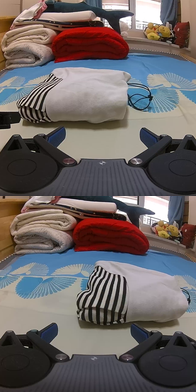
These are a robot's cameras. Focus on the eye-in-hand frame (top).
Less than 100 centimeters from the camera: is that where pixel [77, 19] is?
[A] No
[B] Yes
[B]
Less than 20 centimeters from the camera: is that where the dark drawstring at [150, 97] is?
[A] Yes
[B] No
[B]
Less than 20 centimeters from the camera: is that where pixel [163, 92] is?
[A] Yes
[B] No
[B]
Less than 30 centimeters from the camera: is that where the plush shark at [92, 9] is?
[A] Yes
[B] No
[B]
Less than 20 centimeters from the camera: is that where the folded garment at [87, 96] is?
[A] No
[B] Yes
[A]
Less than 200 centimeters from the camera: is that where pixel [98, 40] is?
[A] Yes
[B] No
[A]
